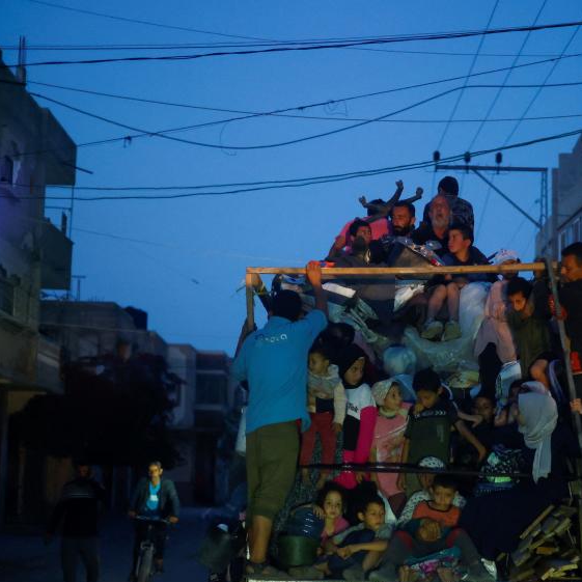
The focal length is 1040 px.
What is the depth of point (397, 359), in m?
8.797
